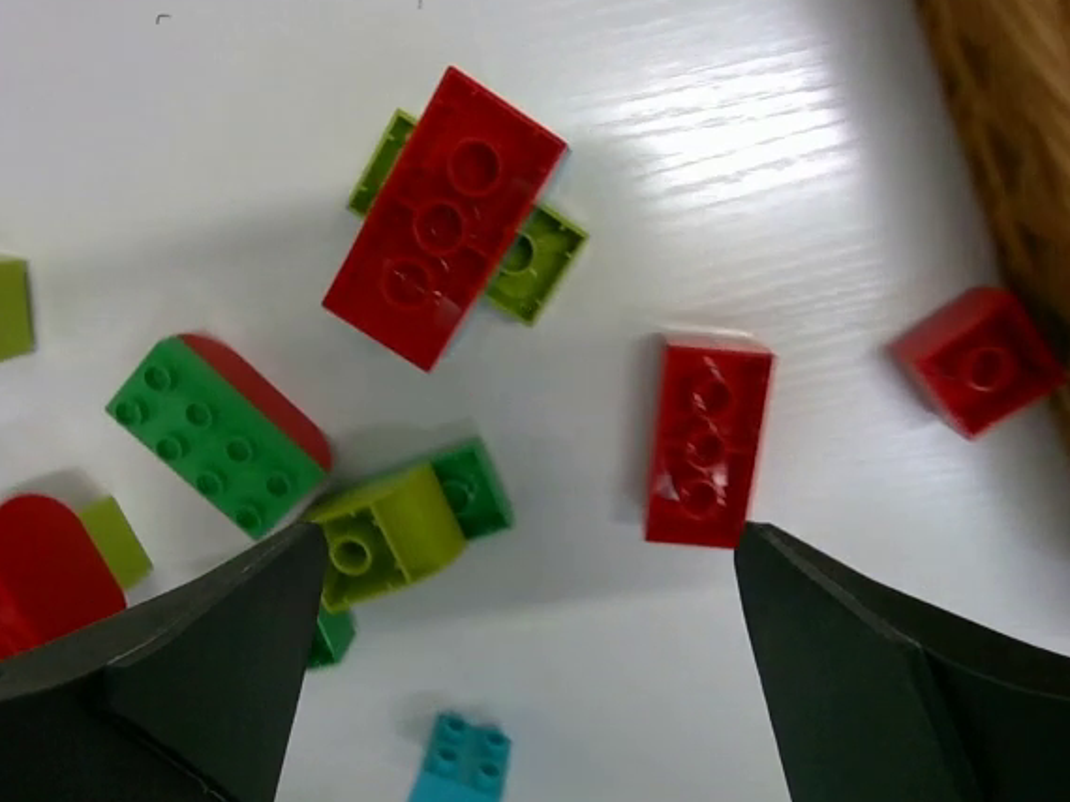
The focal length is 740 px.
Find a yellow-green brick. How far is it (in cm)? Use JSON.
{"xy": [393, 534], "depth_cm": 23.1}
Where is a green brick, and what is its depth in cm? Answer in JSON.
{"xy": [177, 404], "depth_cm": 22.7}
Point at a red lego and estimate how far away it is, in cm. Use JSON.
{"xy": [477, 160], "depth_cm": 17.0}
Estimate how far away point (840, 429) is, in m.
0.242
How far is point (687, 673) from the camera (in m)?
0.274
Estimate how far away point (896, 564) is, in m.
0.255
